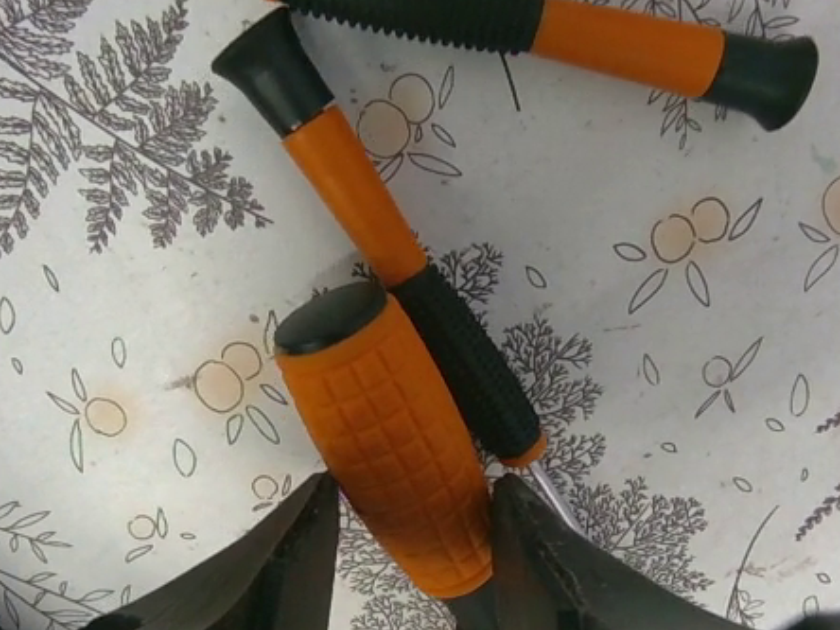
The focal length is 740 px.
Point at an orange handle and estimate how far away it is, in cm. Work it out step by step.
Pixel: (328, 152)
Opposite edges: (308, 122), (411, 276)
Apparent span = sqrt((411 - 308)**2 + (276 - 122)**2) = 185 px
True span ~ 3.1 cm
Depth = focal length * true span / apparent span = 740 * 3.1 / 185 = 12.4 cm
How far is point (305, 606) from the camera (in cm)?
9.4
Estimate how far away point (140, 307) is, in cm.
14.3
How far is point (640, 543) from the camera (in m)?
0.173
